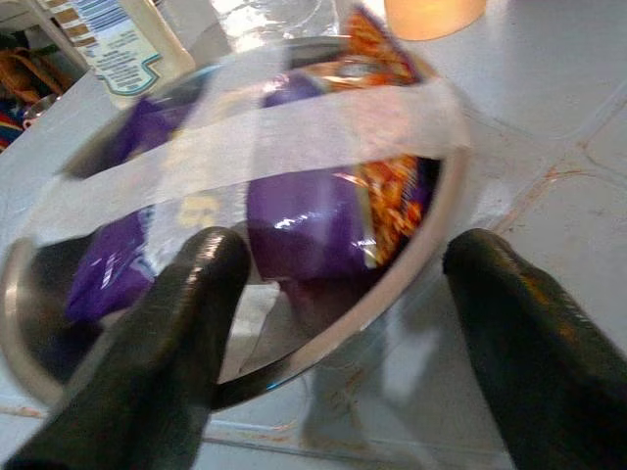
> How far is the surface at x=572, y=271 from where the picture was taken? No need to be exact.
10 centimeters
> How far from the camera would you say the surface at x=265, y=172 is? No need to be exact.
11 centimeters
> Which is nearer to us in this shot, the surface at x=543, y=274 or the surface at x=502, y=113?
the surface at x=543, y=274
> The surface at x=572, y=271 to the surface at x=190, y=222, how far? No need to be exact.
10 centimeters
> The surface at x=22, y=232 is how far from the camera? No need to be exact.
15 centimeters
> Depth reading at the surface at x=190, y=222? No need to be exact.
11 centimeters
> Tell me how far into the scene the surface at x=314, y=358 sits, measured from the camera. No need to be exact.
9 centimeters
